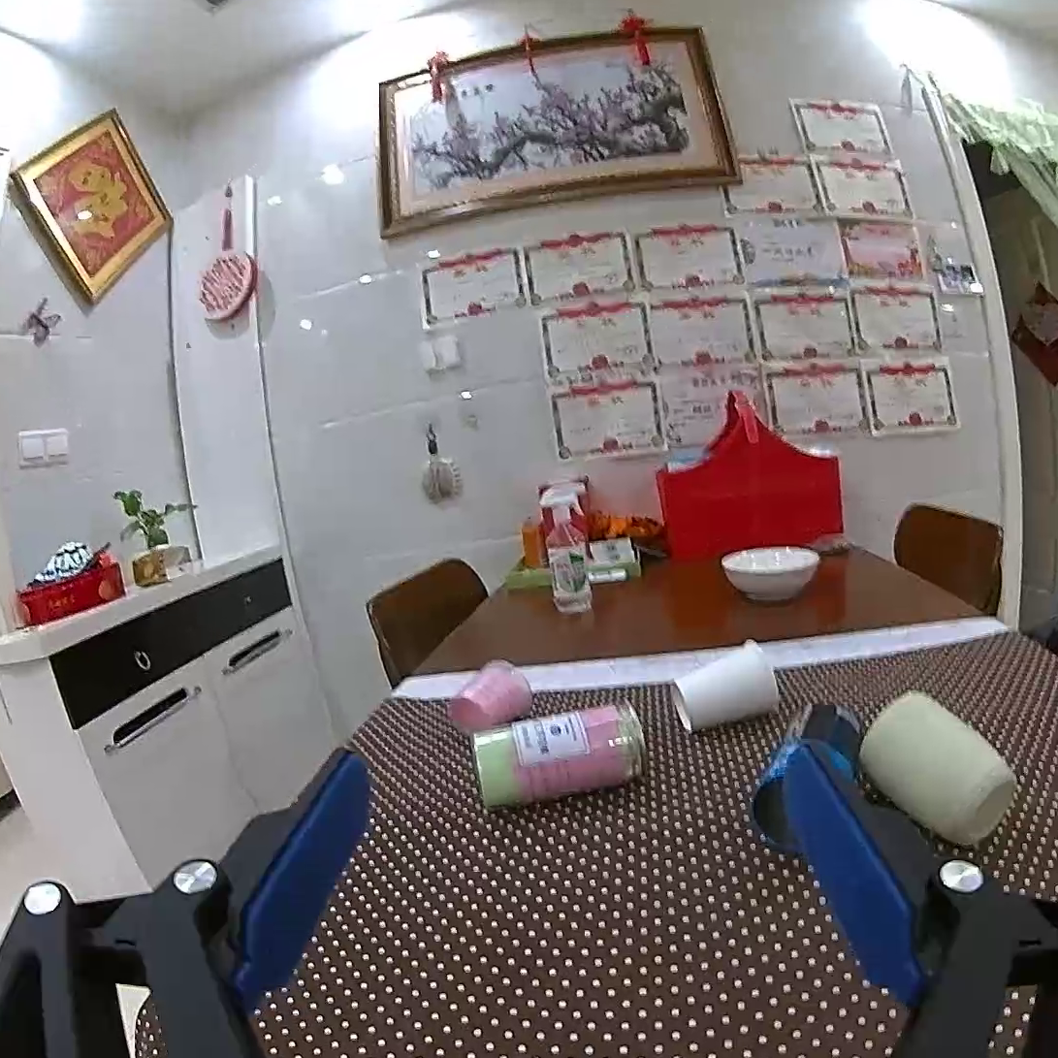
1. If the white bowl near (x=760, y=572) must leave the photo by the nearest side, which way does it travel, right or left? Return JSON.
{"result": "right"}
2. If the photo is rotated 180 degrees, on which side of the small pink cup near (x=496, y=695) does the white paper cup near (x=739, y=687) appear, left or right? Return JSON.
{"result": "left"}
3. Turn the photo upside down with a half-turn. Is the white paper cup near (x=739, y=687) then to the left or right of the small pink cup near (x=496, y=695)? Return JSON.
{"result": "left"}
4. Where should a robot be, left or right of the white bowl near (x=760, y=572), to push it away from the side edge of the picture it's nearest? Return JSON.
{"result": "right"}
